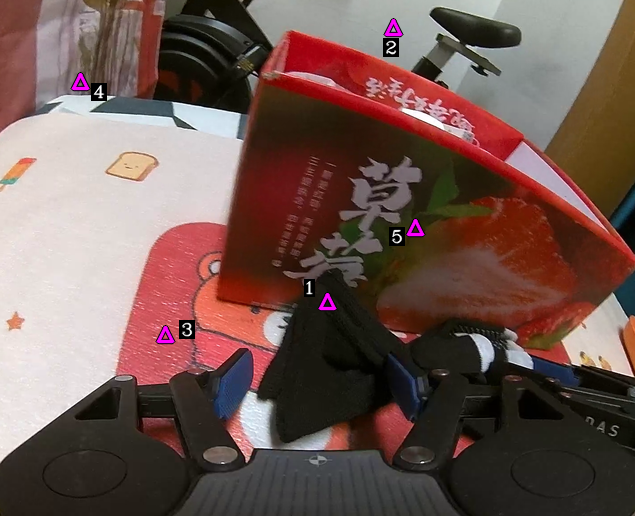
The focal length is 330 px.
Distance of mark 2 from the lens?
0.868 m

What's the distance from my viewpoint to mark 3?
0.159 m

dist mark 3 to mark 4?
0.455 m

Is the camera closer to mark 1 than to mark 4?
Yes

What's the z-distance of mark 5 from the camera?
0.151 m

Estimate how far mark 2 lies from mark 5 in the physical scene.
1.041 m

